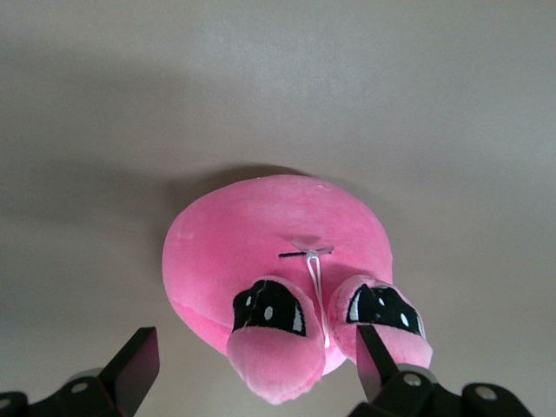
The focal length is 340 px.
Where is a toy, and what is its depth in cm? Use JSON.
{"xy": [276, 261], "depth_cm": 20.4}
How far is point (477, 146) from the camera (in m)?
0.344
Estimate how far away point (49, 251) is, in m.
0.300
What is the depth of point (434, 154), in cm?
33.8
